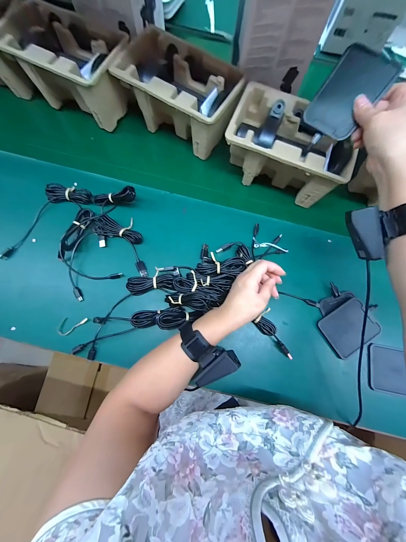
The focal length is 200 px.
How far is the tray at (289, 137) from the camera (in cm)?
39.5
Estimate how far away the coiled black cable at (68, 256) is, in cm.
36.3
